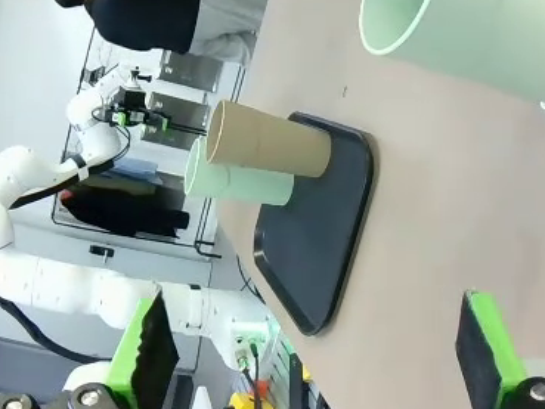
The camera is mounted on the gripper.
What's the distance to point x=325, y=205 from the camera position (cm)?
Somewhere near 69.0 cm.
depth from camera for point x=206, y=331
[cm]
115.4 cm.
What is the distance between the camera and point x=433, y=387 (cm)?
It's 43.1 cm away.
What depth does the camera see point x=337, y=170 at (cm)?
That's 67.8 cm.
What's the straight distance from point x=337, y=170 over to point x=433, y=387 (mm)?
About 324 mm apart.
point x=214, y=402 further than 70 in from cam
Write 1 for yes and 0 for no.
1
